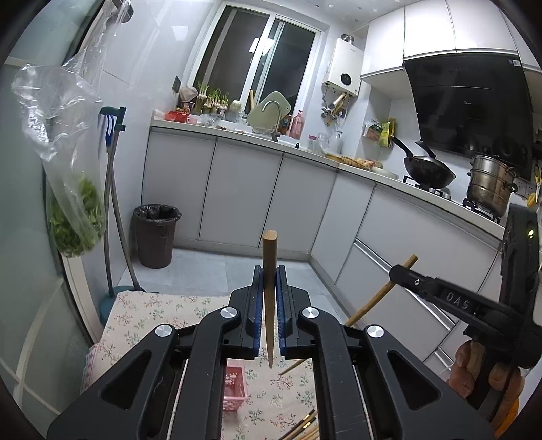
Tell me how far into the scene the surface at column 141, row 202 sits, measured from the camera. Give it in cm.
Roughly 109 centimeters
I'd like the distance from the camera to the surface at column 101, row 170. Give it in cm.
Roughly 53 centimeters
In three-dimensional space, how far apart are the surface at column 101, row 170 and the surface at column 309, row 113 in cm?
Roughly 169 centimeters
Is the surface at column 182, row 229 out past 280 centimeters from the camera? Answer yes or no.
No
Find the distance between the surface at column 309, row 113 and the camera. Give it in cm.
Roughly 169 centimeters
From the camera's point of view, is the surface at column 316, row 203 more than 68 centimeters away? Answer yes or no.
Yes
